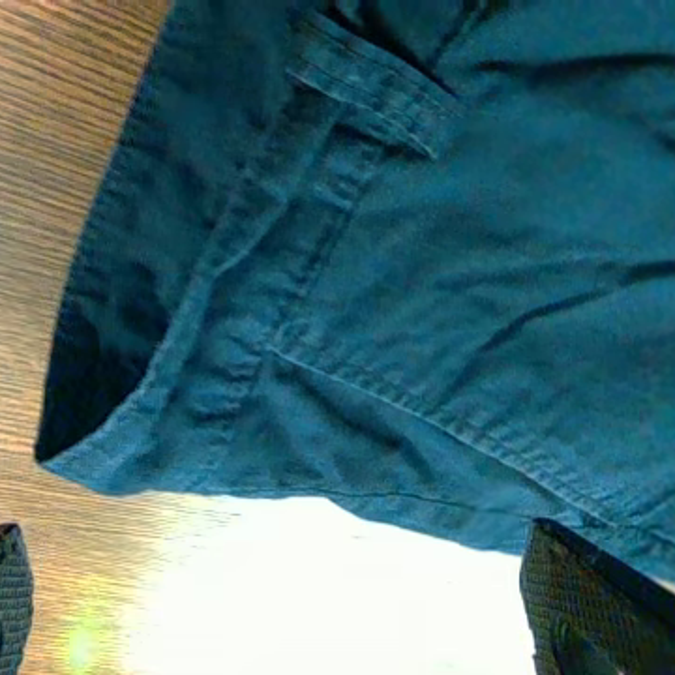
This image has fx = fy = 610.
Q: What horizontal-and-vertical displacement aligns the gripper with the fabric at pixel (473, 293)?
A) 4.9 cm to the left, 1.5 cm up
B) 4.9 cm to the right, 1.5 cm up
A: B
Q: Tell me the distance between the camera and the fabric at pixel (473, 293).
A) 22.3 cm
B) 15.3 cm
A: B
